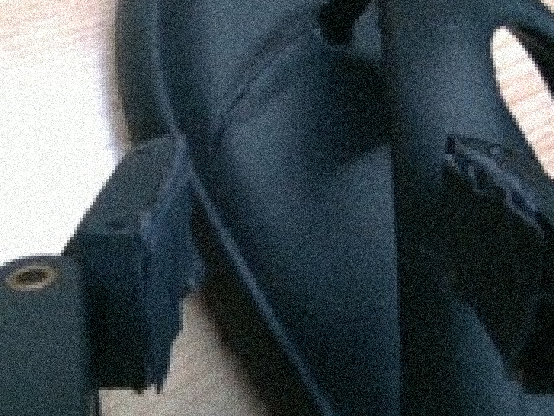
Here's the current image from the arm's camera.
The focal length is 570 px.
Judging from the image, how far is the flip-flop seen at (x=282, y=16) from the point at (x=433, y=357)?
10.9 centimeters.
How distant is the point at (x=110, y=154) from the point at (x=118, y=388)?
8.4 centimeters.
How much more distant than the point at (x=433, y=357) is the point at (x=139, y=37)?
4.4 centimeters.
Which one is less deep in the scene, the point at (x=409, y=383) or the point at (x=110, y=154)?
The point at (x=409, y=383).
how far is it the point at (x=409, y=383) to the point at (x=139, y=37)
10.4 centimeters.
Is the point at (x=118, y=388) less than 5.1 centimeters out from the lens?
Nope.
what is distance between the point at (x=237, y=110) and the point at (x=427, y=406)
8.7 centimeters.
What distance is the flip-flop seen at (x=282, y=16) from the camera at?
16.6 centimeters.
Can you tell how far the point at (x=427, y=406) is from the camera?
10.0 centimeters.
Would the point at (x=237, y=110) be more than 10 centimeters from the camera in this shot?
Yep.
